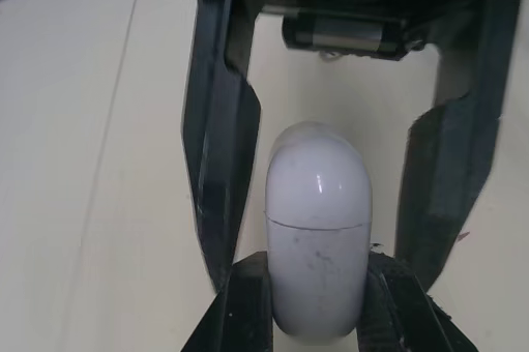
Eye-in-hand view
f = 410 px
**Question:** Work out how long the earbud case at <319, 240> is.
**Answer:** Measured along its longest side, the earbud case at <319, 240> is about 4.6 cm.

